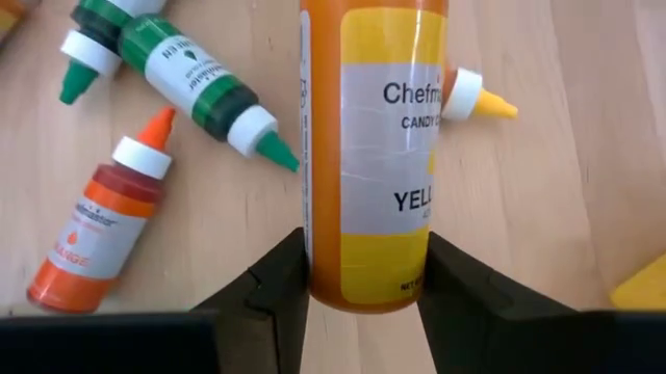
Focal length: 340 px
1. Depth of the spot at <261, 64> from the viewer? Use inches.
8.3 inches.
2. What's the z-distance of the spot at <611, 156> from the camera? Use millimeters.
I'd say 197 millimeters.
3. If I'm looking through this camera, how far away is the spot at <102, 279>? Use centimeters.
Close to 17.8 centimeters.
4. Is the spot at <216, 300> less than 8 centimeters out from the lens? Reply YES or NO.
YES
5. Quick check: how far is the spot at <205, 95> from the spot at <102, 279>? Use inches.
Close to 4.4 inches.
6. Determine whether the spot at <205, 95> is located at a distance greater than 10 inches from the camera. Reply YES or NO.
NO
